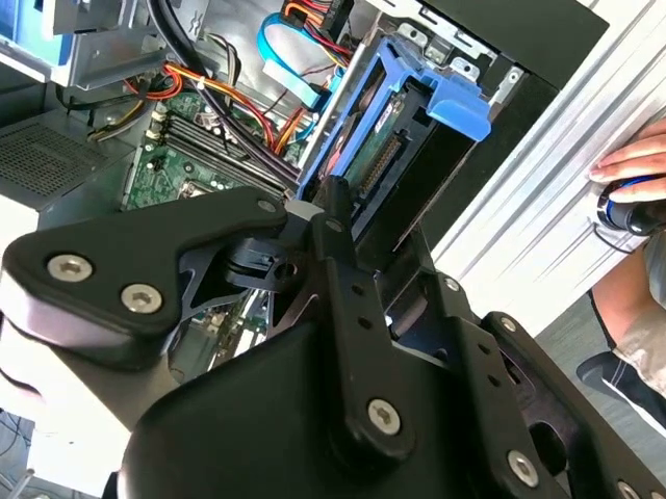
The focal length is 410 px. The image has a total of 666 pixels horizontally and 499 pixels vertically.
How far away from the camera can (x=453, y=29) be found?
209 millimetres

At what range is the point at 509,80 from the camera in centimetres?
22.1

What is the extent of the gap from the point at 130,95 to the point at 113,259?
0.369m

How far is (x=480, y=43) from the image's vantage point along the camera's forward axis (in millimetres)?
211

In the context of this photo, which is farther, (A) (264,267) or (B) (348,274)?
(A) (264,267)

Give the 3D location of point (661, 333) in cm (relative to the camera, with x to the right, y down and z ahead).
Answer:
(43.4, 11.4, 53.6)

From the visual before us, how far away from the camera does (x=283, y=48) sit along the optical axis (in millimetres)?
375

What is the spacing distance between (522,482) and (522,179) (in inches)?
16.05

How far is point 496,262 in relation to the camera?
1.552ft

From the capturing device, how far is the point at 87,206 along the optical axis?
0.383m

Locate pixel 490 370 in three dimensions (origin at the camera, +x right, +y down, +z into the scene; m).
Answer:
(0.035, 0.027, 0.089)

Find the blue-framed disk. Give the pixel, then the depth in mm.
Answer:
(390, 125), 135 mm

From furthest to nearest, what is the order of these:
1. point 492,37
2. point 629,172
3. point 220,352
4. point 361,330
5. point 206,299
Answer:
point 220,352 → point 629,172 → point 492,37 → point 206,299 → point 361,330

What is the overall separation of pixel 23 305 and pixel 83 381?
0.015 metres

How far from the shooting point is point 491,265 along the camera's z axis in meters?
0.476

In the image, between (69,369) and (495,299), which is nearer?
(69,369)

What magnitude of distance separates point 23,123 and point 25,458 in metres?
2.546

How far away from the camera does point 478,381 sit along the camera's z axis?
8.4cm
